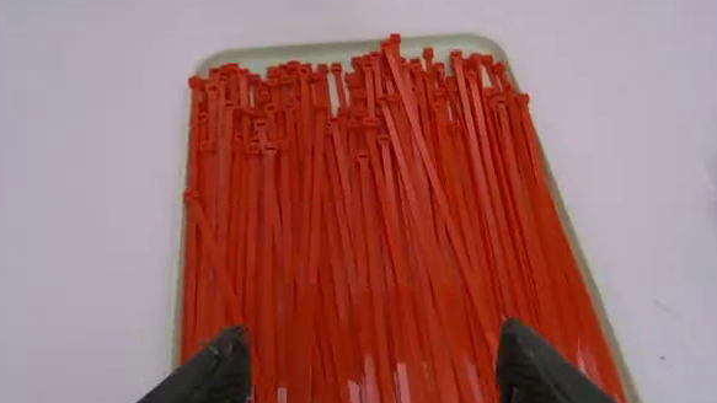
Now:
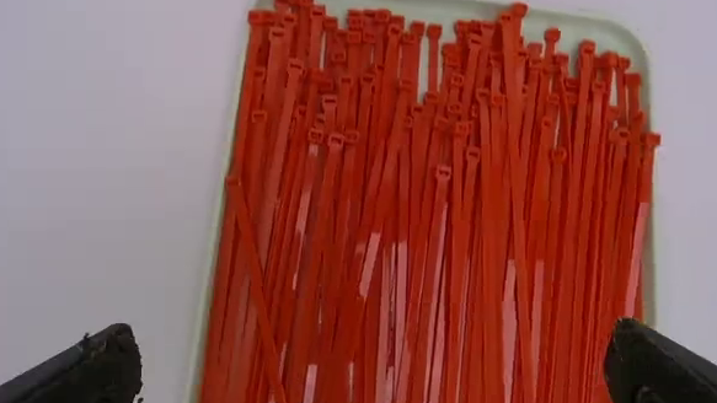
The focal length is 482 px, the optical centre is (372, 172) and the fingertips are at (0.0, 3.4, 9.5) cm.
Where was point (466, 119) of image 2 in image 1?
[372, 117]
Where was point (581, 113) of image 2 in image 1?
[463, 96]
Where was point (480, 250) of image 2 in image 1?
[406, 199]
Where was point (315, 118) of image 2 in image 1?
[251, 139]
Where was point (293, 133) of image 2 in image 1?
[235, 151]
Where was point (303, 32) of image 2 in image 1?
[233, 86]
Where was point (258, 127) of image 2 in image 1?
[206, 152]
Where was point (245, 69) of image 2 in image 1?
[191, 118]
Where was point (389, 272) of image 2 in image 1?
[333, 230]
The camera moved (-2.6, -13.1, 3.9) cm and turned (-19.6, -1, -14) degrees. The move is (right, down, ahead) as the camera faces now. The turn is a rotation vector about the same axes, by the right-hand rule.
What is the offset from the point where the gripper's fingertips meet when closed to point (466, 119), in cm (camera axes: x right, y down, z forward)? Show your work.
Match in image 1: (372, 117)
Lens distortion: small
With the camera's turn undone = (372, 117) rotated by (19.6, 1, 14) degrees = (417, -59)
Shift in y = -59 - 119 = -178 px
Pixels from centre = -59 - 172 = -231 px
Depth = (focal length * move down - pixels from centre * move ahead) / shift = (482 * (-13.1) - (-231) * 3.9) / (-178) = (-6314.2 - (-900.9)) / (-178) = -5413.3 / (-178) = 30.4 cm
Right of the camera = (x - centre x) * depth / focal length = (466 - 372) * 30.4 / 482 = 5.9 cm
Down from the camera = (y - centre y) * depth / focal length = (119 - 172) * 30.4 / 482 = -3.3 cm
From the fingertips = (right, down, depth) - fingertips = (5.9, -3.3, 30.4) - (0.0, 3.4, 9.5) = (5.9, -6.7, 20.9) cm
Is that point where the fingertips would close? no
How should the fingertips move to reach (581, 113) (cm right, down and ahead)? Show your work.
Match in image 1: (463, 96)
Lens distortion: small
With the camera's turn undone = (463, 96) rotated by (19.6, 1, 14) degrees = (522, -59)
Shift in y = -59 - 113 = -172 px
Pixels from centre = -59 - 172 = -231 px
Depth = (focal length * move down - pixels from centre * move ahead) / shift = (482 * (-13.1) - (-231) * 3.9) / (-172) = (-6314.2 - (-900.9)) / (-172) = -5413.3 / (-172) = 31.5 cm
Right of the camera = (x - centre x) * depth / focal length = (581 - 372) * 31.5 / 482 = 13.7 cm
Down from the camera = (y - centre y) * depth / focal length = (113 - 172) * 31.5 / 482 = -3.9 cm
From the fingertips = (right, down, depth) - fingertips = (13.7, -3.9, 31.5) - (0.0, 3.4, 9.5) = (13.7, -7.3, 22.0) cm
Is that point where the fingertips would close? no
